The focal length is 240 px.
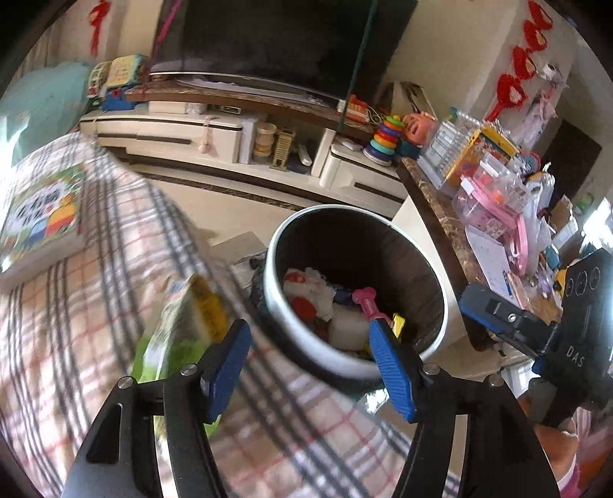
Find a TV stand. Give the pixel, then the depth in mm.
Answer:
(214, 134), 877 mm

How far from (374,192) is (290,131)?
0.496m

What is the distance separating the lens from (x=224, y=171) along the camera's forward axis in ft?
3.372

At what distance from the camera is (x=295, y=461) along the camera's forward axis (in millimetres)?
121

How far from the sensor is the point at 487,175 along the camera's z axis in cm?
43.8

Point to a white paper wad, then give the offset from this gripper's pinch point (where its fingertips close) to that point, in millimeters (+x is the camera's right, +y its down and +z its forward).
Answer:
(314, 291), offset (6, 0, 164)

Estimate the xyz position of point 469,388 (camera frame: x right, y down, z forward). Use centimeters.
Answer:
(5.6, 4.4, 6.1)

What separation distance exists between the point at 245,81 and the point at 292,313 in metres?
1.170

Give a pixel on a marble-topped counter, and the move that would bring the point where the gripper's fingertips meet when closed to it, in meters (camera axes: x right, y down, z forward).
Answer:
[440,214], offset (0.330, -0.158, 0.392)

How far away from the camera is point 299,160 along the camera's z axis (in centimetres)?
112.7

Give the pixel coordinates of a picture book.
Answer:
(42,214)

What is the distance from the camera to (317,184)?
42.10 inches

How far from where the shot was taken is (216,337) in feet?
0.478

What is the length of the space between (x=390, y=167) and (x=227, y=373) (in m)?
1.095

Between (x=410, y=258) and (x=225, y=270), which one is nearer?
(x=225, y=270)

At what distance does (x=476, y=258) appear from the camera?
17.10 inches

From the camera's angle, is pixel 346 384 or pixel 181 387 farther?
pixel 346 384

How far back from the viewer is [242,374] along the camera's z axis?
151 millimetres

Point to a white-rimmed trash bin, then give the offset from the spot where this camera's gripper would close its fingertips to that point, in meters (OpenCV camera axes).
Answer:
[291, 321], offset (-0.013, 0.007, 0.036)

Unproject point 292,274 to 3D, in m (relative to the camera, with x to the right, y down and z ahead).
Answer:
(-0.022, 0.013, 0.295)

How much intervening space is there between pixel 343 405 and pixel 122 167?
0.413 metres

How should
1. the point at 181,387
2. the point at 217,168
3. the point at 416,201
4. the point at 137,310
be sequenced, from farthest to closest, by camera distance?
the point at 217,168 > the point at 416,201 > the point at 137,310 > the point at 181,387
